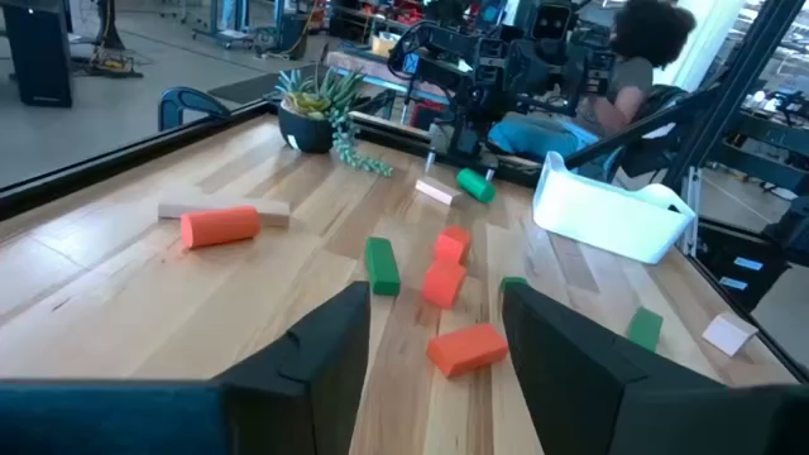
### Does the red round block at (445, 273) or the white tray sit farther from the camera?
The white tray.

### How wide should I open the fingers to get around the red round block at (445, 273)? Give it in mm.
32 mm.

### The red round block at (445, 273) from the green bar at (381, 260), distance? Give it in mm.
63 mm.

